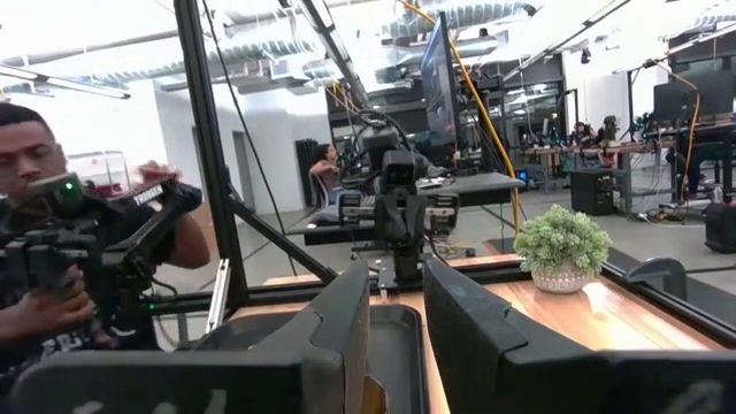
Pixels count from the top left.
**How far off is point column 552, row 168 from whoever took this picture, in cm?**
535.8

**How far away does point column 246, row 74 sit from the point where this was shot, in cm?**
515.3

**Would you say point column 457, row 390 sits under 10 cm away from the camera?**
yes

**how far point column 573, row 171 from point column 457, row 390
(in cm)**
533.8

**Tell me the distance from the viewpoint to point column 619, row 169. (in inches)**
171.3

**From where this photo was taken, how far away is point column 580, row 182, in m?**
4.599

